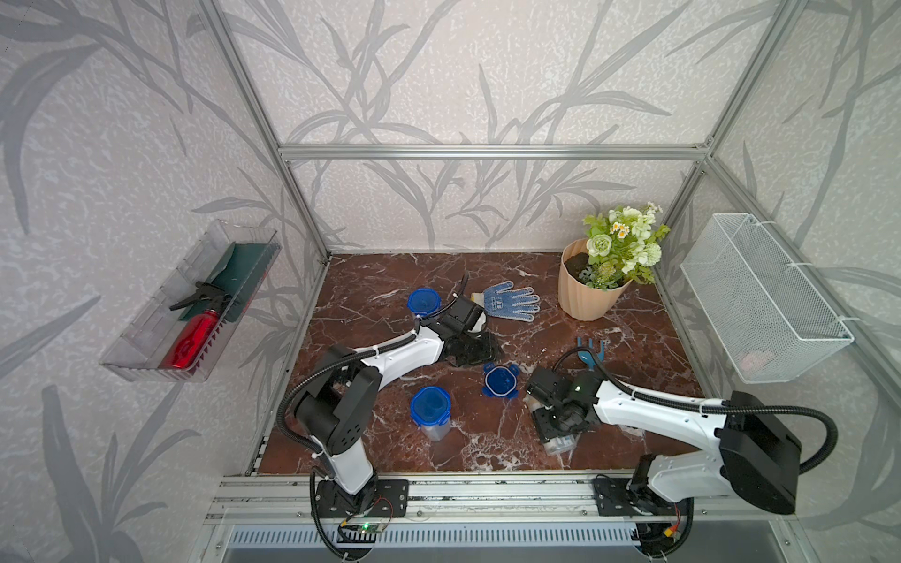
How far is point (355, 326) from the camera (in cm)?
104.1
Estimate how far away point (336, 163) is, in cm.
100.7
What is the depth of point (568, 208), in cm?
114.0
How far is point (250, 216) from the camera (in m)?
0.881
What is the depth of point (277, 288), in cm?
99.9
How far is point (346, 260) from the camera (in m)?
1.213
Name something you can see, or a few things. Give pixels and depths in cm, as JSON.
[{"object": "red spray bottle", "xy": [190, 340], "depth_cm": 59.7}, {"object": "green mat in tray", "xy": [243, 265], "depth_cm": 77.5}, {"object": "aluminium frame post", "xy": [267, 125], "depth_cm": 88.7}, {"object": "green white artificial flowers", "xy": [623, 244], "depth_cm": 87.3}]
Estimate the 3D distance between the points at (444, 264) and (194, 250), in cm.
68.6
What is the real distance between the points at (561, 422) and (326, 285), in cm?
84.5
